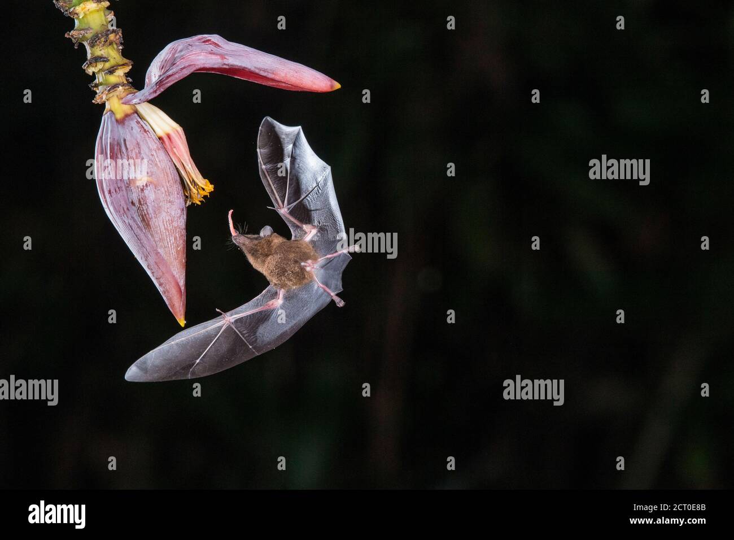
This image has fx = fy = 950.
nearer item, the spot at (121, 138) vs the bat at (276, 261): the spot at (121, 138)
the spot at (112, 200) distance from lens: 59.1 cm
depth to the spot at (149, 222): 59.4 cm
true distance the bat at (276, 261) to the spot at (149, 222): 12.1 cm
